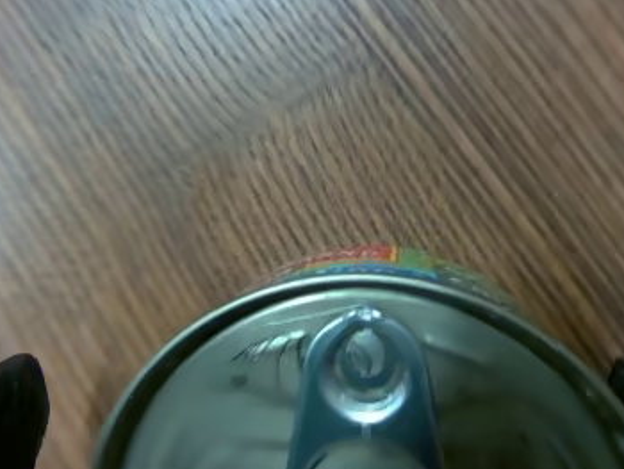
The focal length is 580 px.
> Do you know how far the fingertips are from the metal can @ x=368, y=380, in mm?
26
